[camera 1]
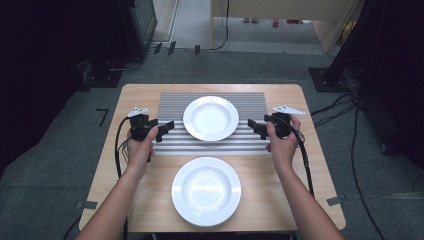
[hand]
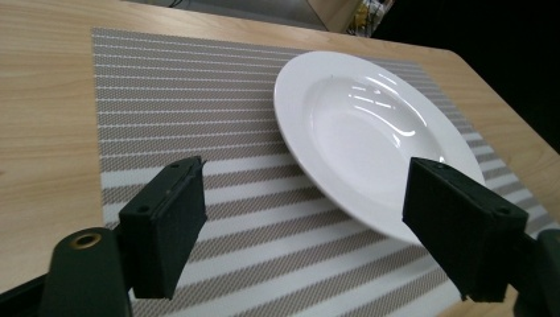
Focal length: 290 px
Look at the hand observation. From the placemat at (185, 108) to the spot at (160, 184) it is 17 centimetres.
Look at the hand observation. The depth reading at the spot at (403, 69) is 43 centimetres.
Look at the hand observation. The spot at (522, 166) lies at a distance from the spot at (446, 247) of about 43 centimetres.
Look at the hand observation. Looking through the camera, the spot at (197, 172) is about 9 centimetres away.
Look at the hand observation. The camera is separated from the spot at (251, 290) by 17 centimetres.
